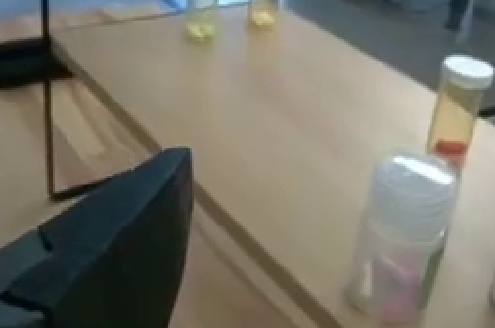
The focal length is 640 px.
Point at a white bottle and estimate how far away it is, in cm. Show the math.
Location: (407, 213)
Edge pixels: (380, 321), (422, 156)
Span in pixels = sqrt((422 - 380)^2 + (321 - 156)^2) = 170 px
Physical span: about 6.7 cm
Depth = focal length * physical span / span in pixels = 640 * 6.7 / 170 = 25.2 cm
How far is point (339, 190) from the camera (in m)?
0.32
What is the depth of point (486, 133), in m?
0.40
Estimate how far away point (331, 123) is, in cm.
38.7
